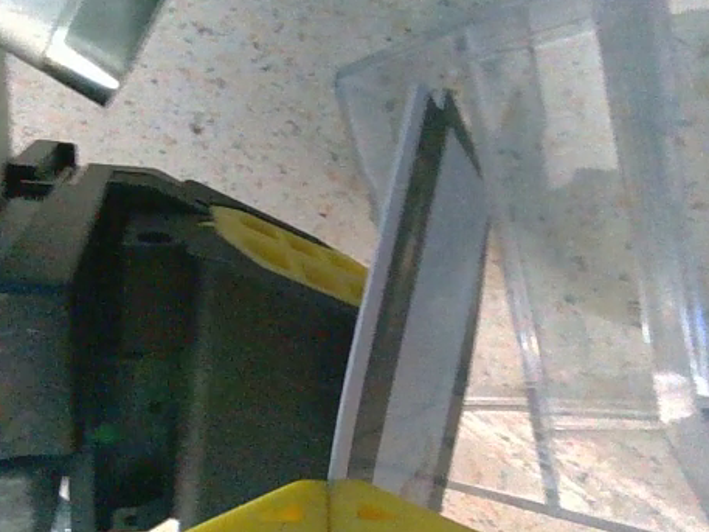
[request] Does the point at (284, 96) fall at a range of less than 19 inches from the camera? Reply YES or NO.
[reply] YES.
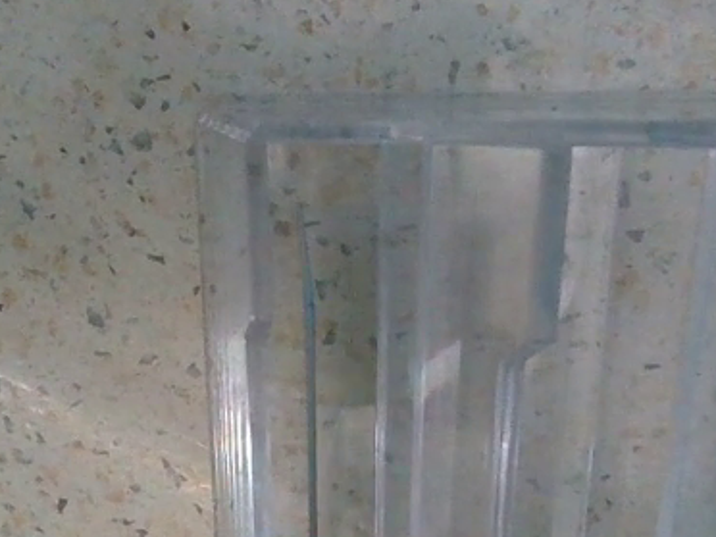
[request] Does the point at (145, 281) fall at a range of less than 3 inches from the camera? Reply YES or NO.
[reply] NO.
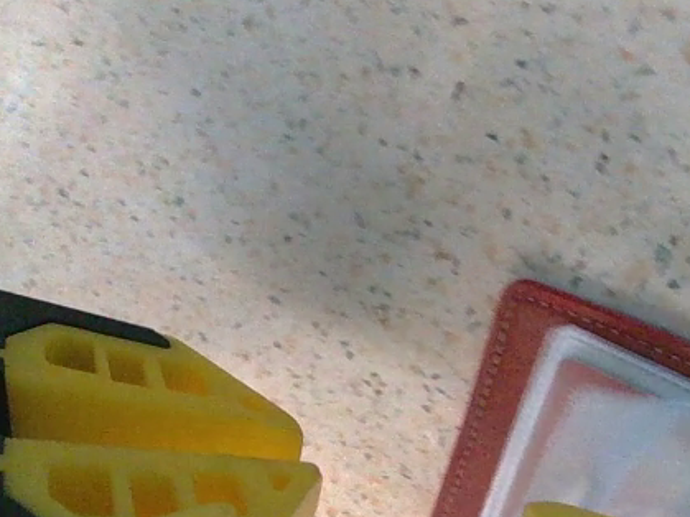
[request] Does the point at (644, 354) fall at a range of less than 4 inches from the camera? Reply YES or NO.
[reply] NO.
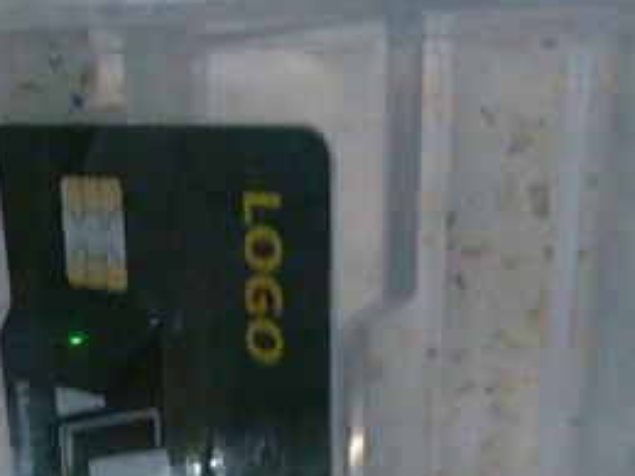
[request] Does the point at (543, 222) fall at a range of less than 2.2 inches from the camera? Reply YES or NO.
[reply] NO.
